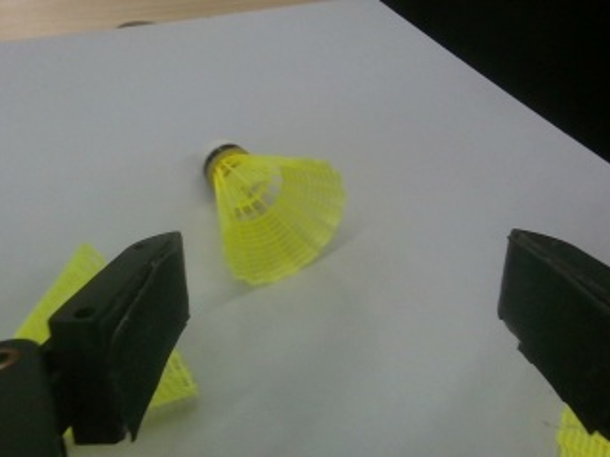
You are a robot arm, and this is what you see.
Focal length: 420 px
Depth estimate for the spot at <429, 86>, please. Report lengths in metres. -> Roughly 0.354 m.
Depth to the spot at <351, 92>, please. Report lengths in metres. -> Its depth is about 0.323 m.
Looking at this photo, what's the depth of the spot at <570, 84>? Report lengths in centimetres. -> Maybe 48.3 cm.
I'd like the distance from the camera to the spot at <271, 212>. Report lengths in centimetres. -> Estimated at 21.9 cm.
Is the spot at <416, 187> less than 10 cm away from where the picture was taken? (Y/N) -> N
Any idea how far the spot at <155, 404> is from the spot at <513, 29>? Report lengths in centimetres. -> approx 58.5 cm
